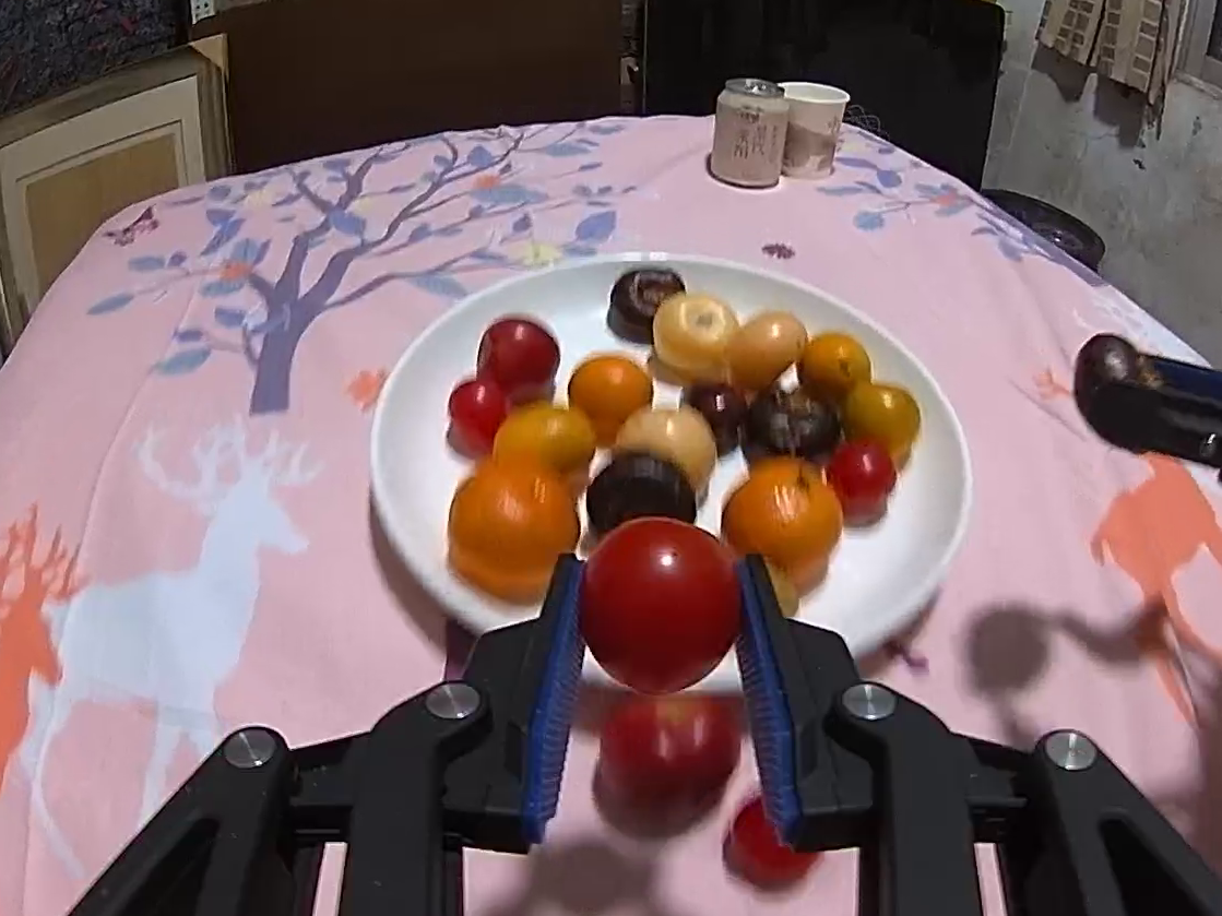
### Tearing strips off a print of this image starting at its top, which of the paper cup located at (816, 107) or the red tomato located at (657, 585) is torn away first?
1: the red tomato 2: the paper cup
2: the paper cup

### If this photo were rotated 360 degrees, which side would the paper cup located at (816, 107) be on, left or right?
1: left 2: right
2: right

